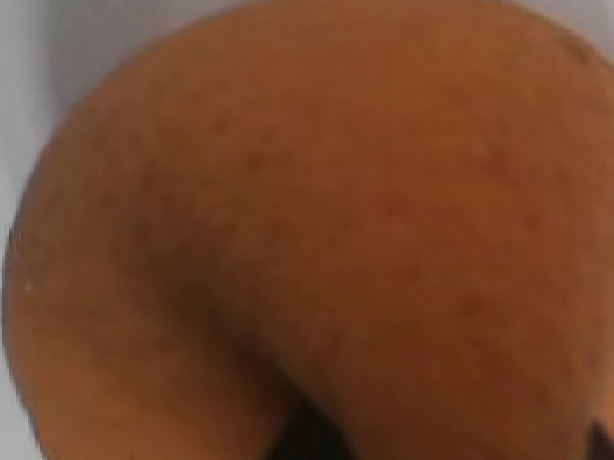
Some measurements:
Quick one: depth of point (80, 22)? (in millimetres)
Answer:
143 mm
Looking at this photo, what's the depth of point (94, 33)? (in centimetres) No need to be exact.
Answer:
14 cm
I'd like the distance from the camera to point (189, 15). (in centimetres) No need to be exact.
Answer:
14 cm
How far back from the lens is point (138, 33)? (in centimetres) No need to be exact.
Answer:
14 cm
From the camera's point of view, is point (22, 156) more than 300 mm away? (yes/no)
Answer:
no
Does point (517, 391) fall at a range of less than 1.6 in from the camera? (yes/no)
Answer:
no
